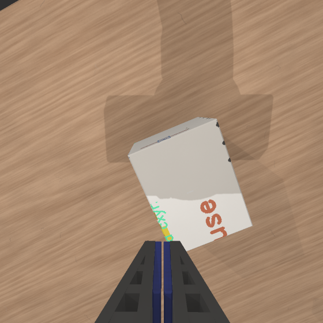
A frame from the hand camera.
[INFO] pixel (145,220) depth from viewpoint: 20 cm
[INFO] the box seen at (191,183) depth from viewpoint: 14 cm
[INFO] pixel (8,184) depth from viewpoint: 19 cm
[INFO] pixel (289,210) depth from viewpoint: 21 cm
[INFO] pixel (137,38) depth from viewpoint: 17 cm
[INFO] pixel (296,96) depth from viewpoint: 18 cm
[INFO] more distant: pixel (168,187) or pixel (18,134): pixel (18,134)
